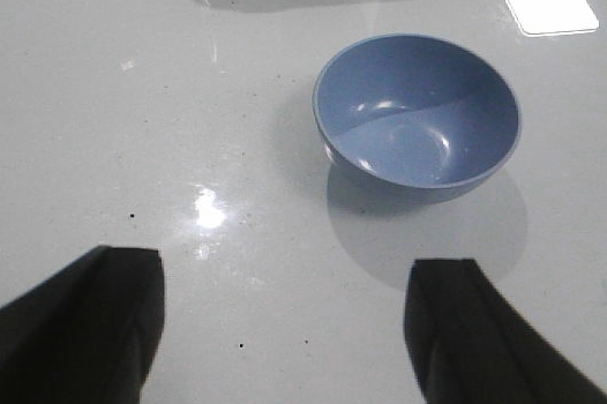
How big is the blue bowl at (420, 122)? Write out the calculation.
Real size ≈ 13.3 cm
Edge pixels: (315, 88), (514, 145)
Size in the image = √((514 - 315)² + (145 - 88)²) = 207 px
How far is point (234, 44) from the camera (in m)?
0.483
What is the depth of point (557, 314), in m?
0.342
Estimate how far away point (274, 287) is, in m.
0.351
